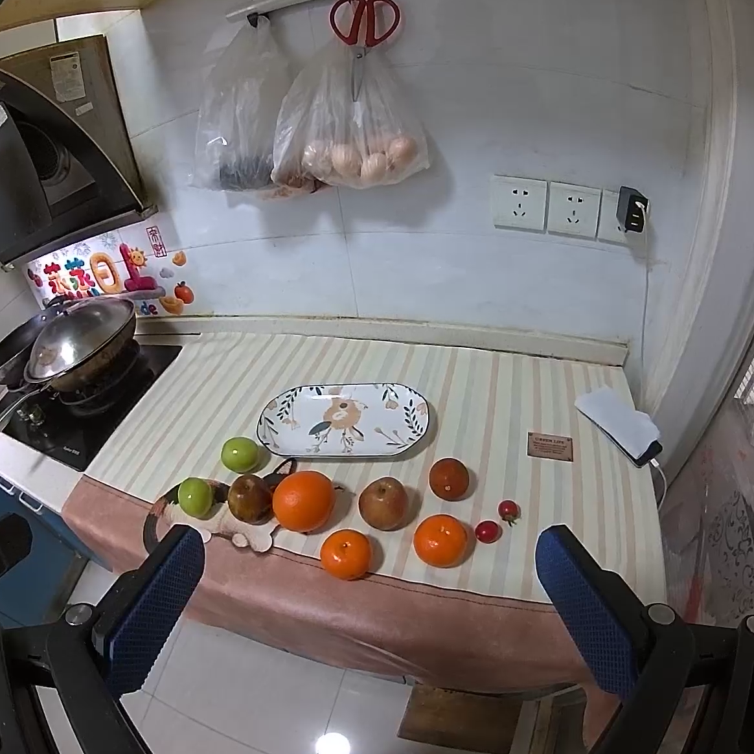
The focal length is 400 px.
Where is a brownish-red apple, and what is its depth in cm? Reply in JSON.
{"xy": [383, 503], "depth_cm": 48.4}
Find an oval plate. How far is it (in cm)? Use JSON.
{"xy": [347, 421], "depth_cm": 66.1}
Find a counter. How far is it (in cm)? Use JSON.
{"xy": [509, 388], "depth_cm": 68.3}
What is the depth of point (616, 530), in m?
0.46
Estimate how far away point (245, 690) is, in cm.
98.3
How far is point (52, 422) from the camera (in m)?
0.78
